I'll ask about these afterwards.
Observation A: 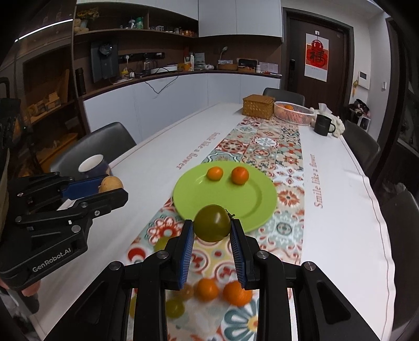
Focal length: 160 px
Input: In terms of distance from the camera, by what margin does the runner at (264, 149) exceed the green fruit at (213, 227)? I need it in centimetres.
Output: Roughly 41.2 centimetres
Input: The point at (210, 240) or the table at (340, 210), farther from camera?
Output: The table at (340, 210)
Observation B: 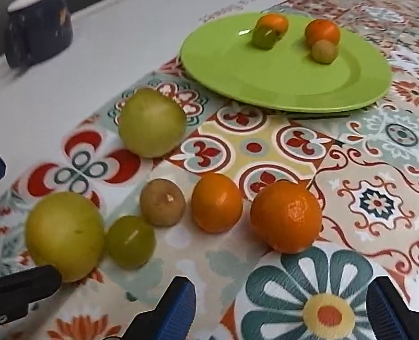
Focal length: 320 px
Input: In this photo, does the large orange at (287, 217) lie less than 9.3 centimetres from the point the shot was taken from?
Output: Nope
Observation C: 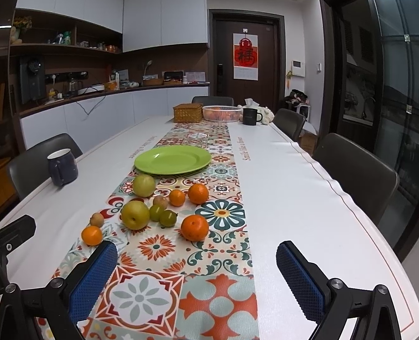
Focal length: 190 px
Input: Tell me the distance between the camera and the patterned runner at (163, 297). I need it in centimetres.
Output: Roughly 18.9 centimetres
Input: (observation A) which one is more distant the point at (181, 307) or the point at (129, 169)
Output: The point at (129, 169)
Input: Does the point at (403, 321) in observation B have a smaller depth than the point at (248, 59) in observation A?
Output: Yep
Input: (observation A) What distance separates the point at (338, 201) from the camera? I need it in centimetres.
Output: Roughly 32.2 centimetres
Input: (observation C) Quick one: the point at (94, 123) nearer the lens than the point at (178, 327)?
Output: Nope
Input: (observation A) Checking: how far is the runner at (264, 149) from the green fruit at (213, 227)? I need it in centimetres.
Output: Roughly 46.8 centimetres
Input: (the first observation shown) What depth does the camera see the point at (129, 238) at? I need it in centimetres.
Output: Roughly 26.2 centimetres
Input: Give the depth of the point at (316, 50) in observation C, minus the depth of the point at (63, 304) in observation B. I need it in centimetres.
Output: 150.6 centimetres
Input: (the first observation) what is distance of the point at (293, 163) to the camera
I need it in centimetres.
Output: Roughly 45.7 centimetres
